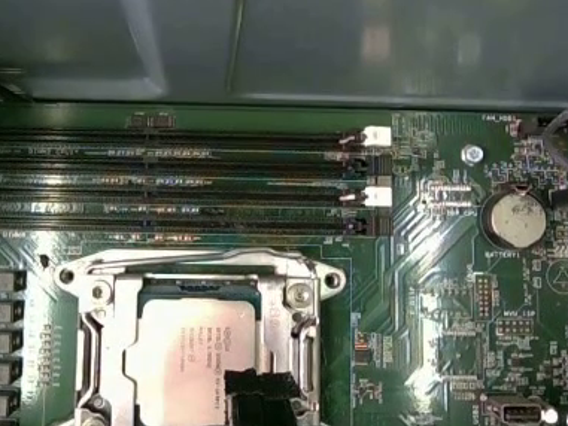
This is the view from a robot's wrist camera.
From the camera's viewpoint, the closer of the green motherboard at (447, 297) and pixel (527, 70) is pixel (527, 70).
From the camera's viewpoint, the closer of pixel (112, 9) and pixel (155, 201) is pixel (112, 9).
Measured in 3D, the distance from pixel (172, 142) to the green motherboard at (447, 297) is 4.5 inches.
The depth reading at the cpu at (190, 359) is 7.9 inches.
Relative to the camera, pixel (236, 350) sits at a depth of 8.0 inches.
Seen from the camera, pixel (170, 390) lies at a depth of 7.9 inches.
